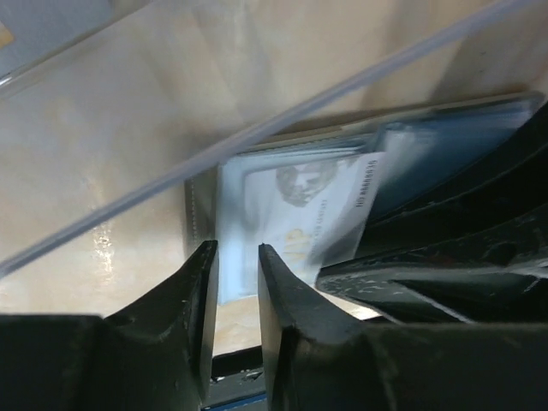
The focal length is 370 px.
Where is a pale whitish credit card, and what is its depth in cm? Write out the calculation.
Position in the image: (300, 205)
Edges: (219, 239), (370, 206)
Size in pixels = sqrt((370 - 219)^2 + (239 - 206)^2) = 155 px
Actual size ≈ 6.6 cm
Distance = focal length * actual size / size in pixels = 370 * 6.6 / 155 = 15.8 cm
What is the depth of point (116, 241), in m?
0.15
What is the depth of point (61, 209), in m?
0.13
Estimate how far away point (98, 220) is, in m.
0.14
